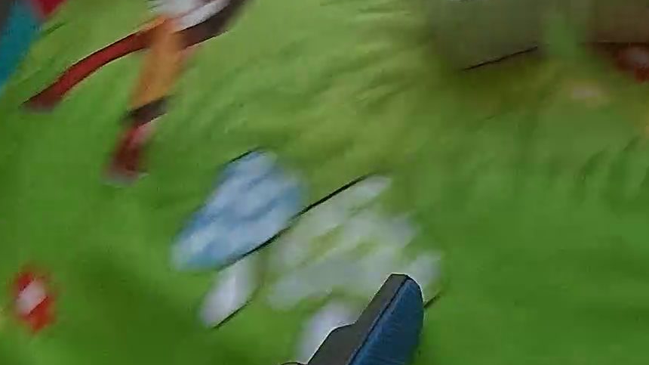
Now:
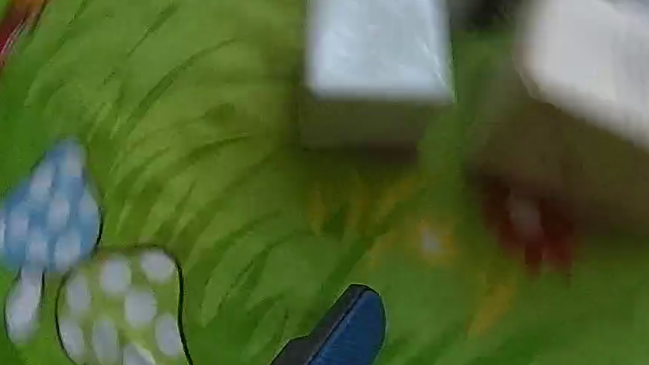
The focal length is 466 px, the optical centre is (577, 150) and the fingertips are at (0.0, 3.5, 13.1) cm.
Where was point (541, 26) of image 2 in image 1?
out of view
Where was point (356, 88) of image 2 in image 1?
out of view
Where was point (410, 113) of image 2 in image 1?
[532, 14]
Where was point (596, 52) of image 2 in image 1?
out of view
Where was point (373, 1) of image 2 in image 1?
out of view
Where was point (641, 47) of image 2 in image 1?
out of view
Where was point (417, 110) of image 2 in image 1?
[537, 6]
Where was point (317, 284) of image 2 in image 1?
[515, 144]
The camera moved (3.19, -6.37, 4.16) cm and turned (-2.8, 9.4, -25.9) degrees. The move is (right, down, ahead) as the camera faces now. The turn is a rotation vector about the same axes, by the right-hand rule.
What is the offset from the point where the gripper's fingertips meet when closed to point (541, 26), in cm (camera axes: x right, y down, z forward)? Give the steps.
In image 1: out of view, so can't triangulate
Estimated depth ≈ 12.9 cm
Right of the camera = (x − centre x) × depth / focal length = (541 − 577) × 12.9 / 466 = -1.0 cm
Down from the camera = (y − centre y) × depth / focal length = (26 − 150) × 12.9 / 466 = -3.4 cm
Offset = (right, down, depth) − fingertips = (-1.0, -3.4, 12.9) − (0.0, 3.5, 13.1) = (-1.0, -6.9, -0.2) cm
Would closing now pinch that exact spot? no
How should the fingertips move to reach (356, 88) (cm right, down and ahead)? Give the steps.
In image 1: out of view, so can't triangulate
Estimated depth ≈ 11.1 cm
Right of the camera ≈ -5.7 cm
Down from the camera ≈ -1.6 cm
Offset = (right, down, depth) − fingertips = (-5.7, -1.6, 11.1) − (0.0, 3.5, 13.1) = (-5.7, -5.1, -2.0) cm
Would closing now pinch that exact spot? no
